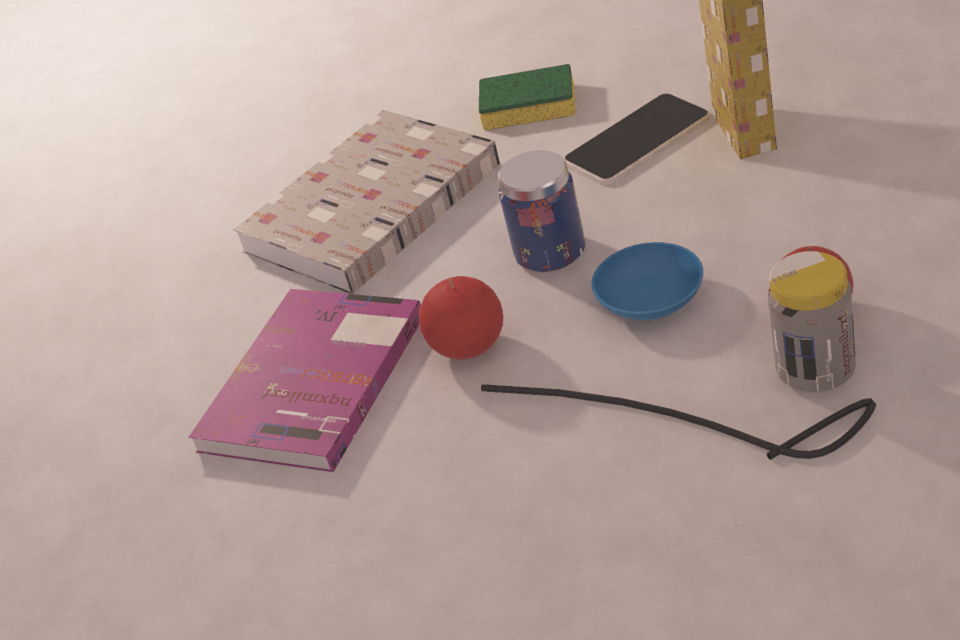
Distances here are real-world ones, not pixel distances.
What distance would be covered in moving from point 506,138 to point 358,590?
25.43 inches

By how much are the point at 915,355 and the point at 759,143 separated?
35.0cm

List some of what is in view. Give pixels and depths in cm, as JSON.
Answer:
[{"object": "phone", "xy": [636, 138], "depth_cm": 161.6}, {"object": "jar", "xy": [812, 321], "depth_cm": 122.1}]

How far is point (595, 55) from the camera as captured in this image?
5.850ft

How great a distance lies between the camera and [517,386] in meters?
1.355

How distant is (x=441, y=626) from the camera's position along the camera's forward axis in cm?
116.9

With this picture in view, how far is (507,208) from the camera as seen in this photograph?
4.738ft

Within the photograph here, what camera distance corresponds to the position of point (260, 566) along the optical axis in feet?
4.127

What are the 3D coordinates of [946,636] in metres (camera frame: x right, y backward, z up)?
(0.333, -1.067, -0.226)

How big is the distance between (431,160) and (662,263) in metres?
0.318

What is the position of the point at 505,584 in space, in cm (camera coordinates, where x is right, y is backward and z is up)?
(2.0, -118.8, -21.0)

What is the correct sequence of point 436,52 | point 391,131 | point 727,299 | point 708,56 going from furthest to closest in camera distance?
point 436,52 > point 391,131 > point 708,56 > point 727,299

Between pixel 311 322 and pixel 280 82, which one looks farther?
pixel 280 82

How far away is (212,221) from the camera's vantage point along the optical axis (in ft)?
5.508

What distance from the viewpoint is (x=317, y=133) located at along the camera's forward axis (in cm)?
177.8

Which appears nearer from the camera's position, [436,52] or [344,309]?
[344,309]

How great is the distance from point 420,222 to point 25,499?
0.485 meters

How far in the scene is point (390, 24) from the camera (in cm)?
195.0
